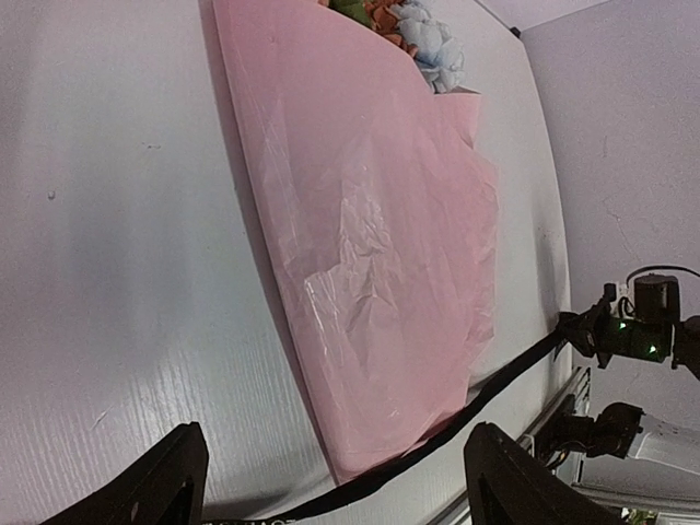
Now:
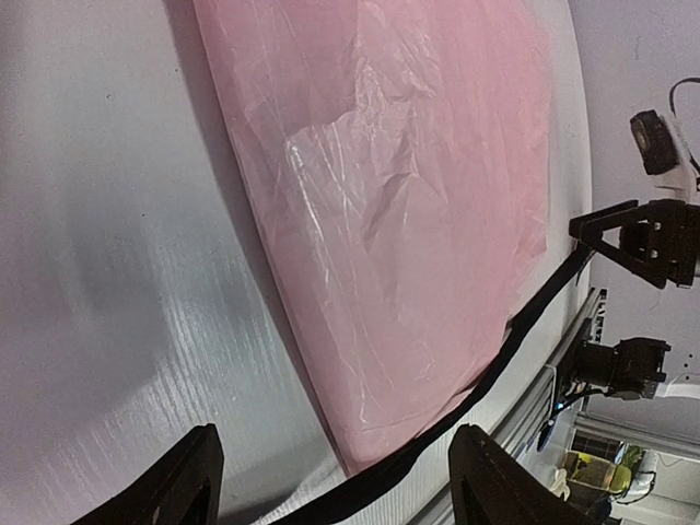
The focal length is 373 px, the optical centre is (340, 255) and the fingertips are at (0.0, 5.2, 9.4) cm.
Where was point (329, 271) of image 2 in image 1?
[327, 348]
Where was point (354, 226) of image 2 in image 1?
[341, 324]
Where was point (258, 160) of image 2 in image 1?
[290, 289]
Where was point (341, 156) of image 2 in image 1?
[333, 288]
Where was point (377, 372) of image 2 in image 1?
[357, 413]
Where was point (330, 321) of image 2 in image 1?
[327, 377]
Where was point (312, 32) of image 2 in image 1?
[318, 223]
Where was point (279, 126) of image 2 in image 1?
[301, 272]
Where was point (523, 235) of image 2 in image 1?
[472, 327]
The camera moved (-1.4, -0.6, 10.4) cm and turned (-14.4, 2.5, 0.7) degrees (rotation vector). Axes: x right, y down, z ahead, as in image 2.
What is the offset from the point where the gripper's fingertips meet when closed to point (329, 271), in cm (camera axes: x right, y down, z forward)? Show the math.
In image 1: (327, 348)
Lens distortion: too large to triangulate
Depth: about 12.4 cm
Right of the camera = (x - centre x) * depth / focal length = (329 - 340) * 12.4 / 373 = -0.4 cm
Down from the camera = (y - centre y) * depth / focal length = (271 - 255) * 12.4 / 373 = 0.5 cm
From the fingertips = (right, down, depth) - fingertips = (-0.4, 0.5, 12.4) - (0.0, 5.2, 9.4) = (-0.4, -4.7, 3.0) cm
Would the fingertips close on that exact spot? no
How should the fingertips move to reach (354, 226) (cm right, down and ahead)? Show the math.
In image 1: (341, 324)
Lens distortion: small
With the camera's turn undone = (341, 324) rotated by (14.4, -2.5, -0.7) degrees = (325, 230)
Parallax in x = 325 - 354 = -29 px
Pixels from centre = 325 - 340 = -15 px
Depth = (focal length * move right - pixels from centre * move ahead) / parallax = (373 * (-1.4) - (-15) * 10.4) / (-29) = (-522.2 - (-156)) / (-29) = -366.2 / (-29) = 12.6 cm
Right of the camera = (x - centre x) * depth / focal length = (354 - 340) * 12.6 / 373 = 0.5 cm
Down from the camera = (y - centre y) * depth / focal length = (226 - 255) * 12.6 / 373 = -1.0 cm
From the fingertips = (right, down, depth) - fingertips = (0.5, -1.0, 12.6) - (0.0, 5.2, 9.4) = (0.5, -6.2, 3.2) cm
Would the fingertips close on that exact spot? no
